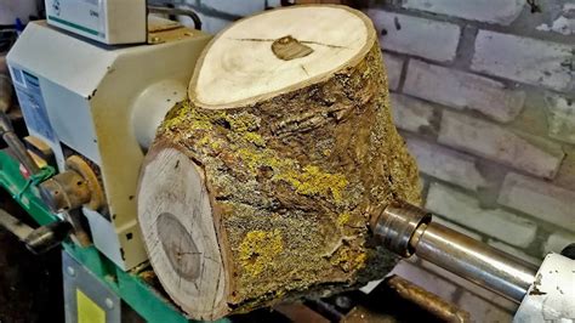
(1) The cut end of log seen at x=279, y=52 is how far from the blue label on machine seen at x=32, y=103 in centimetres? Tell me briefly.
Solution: 41.3cm or so.
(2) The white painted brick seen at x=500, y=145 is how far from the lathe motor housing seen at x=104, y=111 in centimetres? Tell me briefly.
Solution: 58.1cm or so.
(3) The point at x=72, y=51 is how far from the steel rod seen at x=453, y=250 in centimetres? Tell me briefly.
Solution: 52.6cm or so.
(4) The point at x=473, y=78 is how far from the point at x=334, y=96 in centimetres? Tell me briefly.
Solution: 42.6cm or so.
